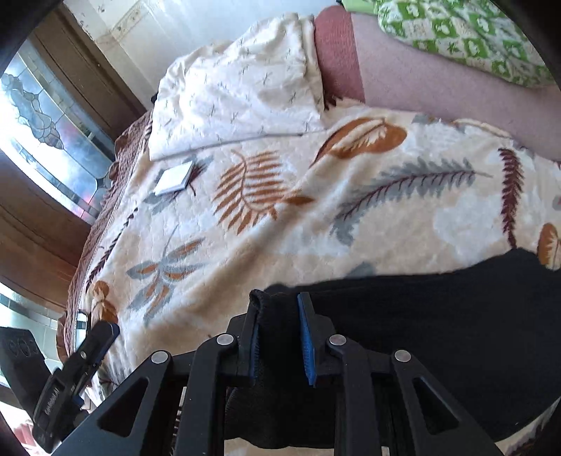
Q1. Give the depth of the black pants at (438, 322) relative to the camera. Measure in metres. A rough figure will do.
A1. about 0.14 metres

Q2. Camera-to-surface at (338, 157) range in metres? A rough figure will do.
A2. about 0.27 metres

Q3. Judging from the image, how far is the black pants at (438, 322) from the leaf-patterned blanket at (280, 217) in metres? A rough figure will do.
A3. about 0.20 metres

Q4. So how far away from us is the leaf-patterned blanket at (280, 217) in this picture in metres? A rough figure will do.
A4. about 0.24 metres

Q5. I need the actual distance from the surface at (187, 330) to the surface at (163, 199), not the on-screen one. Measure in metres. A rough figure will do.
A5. about 0.26 metres

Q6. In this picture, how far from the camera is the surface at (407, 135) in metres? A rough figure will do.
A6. about 0.26 metres

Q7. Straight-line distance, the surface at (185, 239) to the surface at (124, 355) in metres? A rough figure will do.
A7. about 0.21 metres

